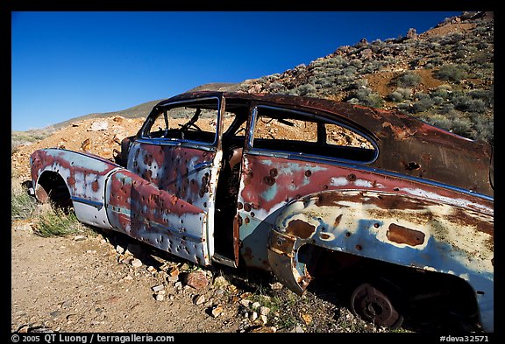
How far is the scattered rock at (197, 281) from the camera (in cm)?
320.7
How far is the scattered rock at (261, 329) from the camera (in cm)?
257.2
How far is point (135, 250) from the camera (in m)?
3.955
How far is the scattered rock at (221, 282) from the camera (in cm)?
321.5
